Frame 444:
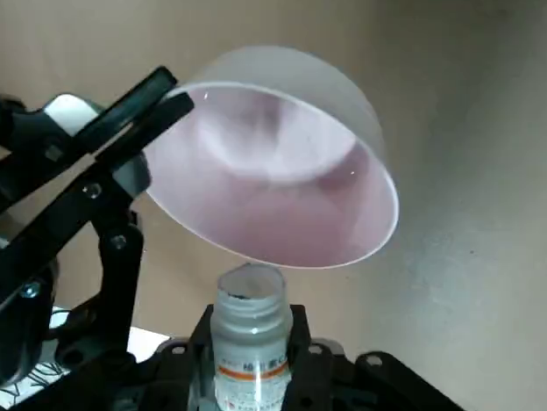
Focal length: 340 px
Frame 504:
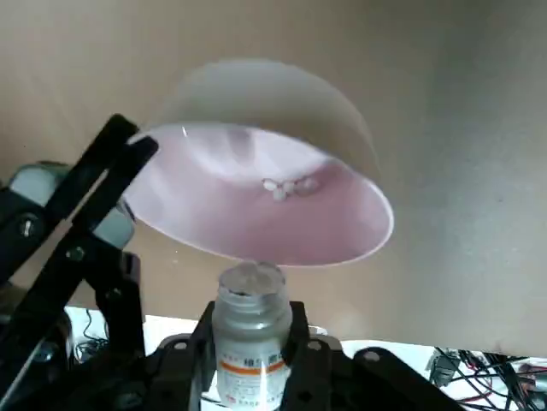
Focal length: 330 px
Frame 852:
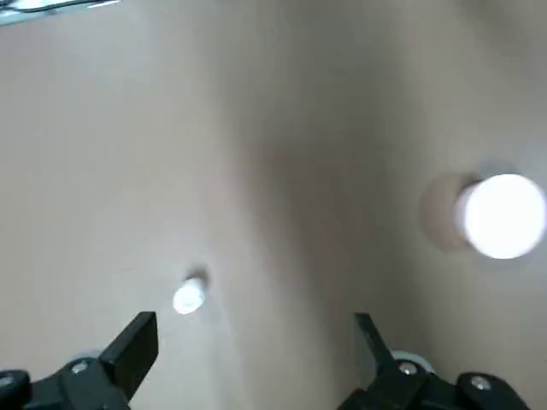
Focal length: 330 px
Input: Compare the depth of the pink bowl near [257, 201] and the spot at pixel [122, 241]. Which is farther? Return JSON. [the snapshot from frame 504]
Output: {"estimate": "pink bowl near [257, 201]"}
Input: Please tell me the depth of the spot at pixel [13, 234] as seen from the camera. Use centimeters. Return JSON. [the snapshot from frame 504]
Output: {"estimate_cm": 10.0}
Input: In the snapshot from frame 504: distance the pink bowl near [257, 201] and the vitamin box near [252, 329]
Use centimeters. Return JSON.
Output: {"estimate_cm": 9.5}
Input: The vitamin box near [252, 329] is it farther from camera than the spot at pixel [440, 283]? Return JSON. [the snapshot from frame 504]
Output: {"estimate": false}
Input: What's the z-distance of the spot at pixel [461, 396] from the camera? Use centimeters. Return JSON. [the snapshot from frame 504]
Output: {"estimate_cm": 58.0}
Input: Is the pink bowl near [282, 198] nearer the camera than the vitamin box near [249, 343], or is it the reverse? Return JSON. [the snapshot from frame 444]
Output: {"estimate": "vitamin box"}
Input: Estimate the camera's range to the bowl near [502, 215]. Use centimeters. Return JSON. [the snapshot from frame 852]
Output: {"estimate_cm": 47.1}
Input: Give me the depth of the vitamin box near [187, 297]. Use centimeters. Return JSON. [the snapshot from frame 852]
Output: {"estimate_cm": 42.9}
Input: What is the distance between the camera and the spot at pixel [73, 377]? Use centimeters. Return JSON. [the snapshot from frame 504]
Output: {"estimate_cm": 9.2}
